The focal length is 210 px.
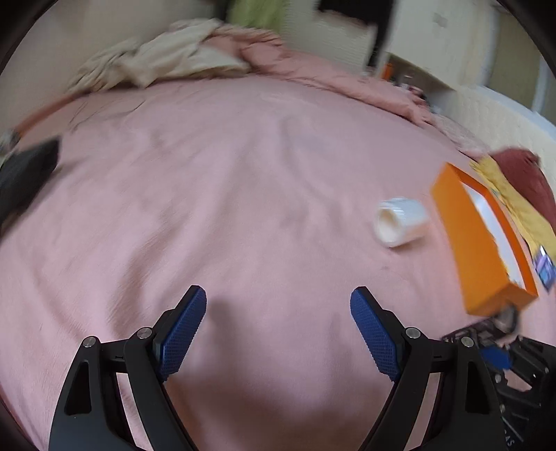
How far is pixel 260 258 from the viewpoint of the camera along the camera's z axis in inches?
6.04

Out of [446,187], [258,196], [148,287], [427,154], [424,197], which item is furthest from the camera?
[427,154]

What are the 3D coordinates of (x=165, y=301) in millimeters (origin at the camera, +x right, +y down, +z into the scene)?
(-69, 43, 114)

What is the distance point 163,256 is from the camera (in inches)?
5.27

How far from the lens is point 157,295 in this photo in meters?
0.12

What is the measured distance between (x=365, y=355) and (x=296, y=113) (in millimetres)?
454

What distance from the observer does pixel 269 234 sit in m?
0.17

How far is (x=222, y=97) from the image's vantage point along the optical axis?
422 millimetres

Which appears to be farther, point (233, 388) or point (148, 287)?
point (148, 287)

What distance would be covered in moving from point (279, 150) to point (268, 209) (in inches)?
4.72

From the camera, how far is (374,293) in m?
0.15

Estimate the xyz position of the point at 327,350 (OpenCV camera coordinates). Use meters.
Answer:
(0.032, 0.074, 0.117)

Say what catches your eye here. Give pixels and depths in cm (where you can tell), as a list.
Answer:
- orange box (468,243)
- pink bed (208,207): 17.3 cm
- yellow cloth (514,201)
- white roll (399,222): 16.1 cm

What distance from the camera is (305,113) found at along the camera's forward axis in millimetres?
428

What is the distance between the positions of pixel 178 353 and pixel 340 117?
56.6cm

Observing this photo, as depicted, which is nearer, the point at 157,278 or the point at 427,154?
the point at 157,278

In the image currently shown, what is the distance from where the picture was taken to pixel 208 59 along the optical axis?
1.792 ft

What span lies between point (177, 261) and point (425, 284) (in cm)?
21.4
